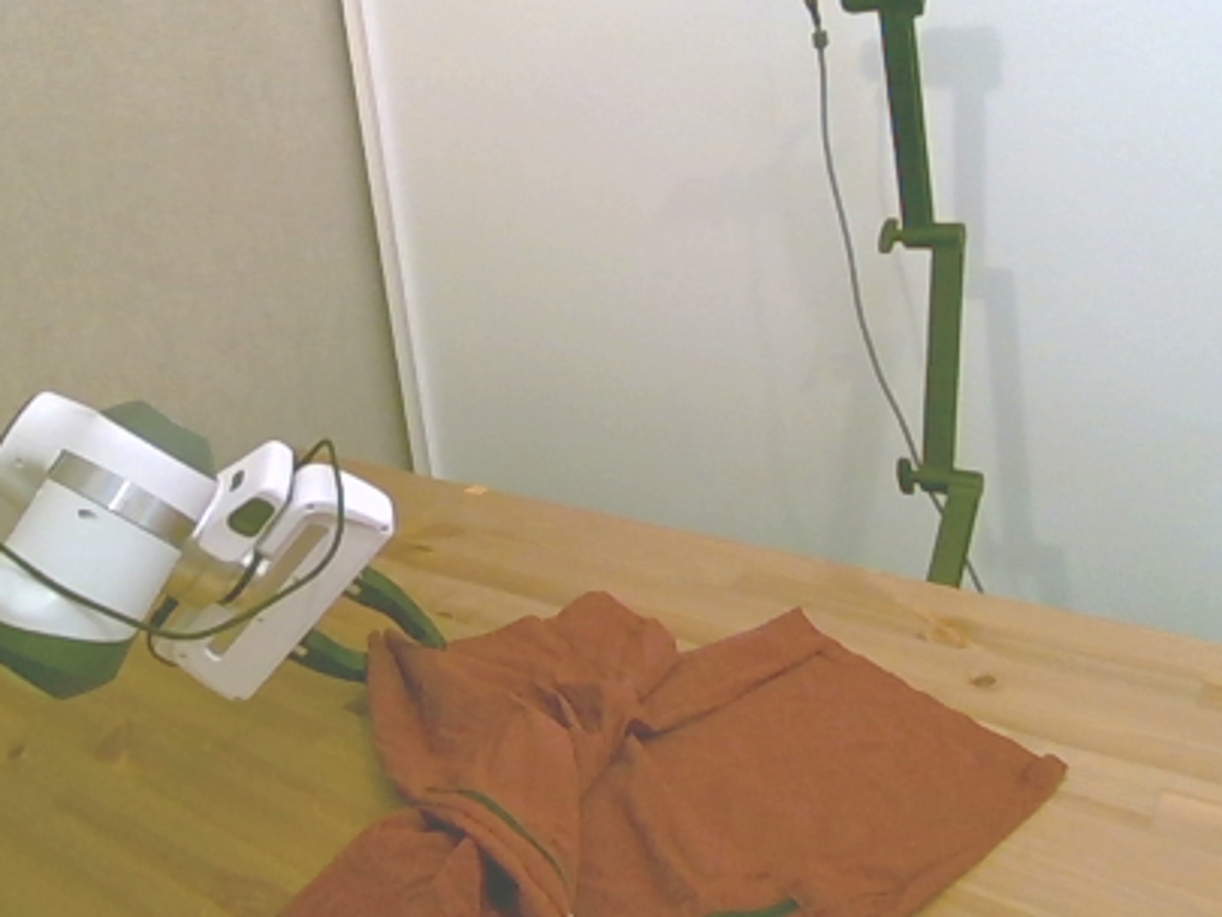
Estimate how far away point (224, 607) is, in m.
0.853
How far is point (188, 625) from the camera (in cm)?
85.8
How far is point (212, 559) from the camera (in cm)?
80.7
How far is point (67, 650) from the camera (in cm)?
67.9
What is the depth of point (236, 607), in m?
0.856
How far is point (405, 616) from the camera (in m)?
0.873
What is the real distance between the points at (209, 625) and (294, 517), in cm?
11.8
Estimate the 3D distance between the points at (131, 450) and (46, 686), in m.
0.140
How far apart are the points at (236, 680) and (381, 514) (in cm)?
17.8
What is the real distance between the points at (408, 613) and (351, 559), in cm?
6.8
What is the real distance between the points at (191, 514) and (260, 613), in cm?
16.0
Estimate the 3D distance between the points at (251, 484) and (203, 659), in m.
0.153
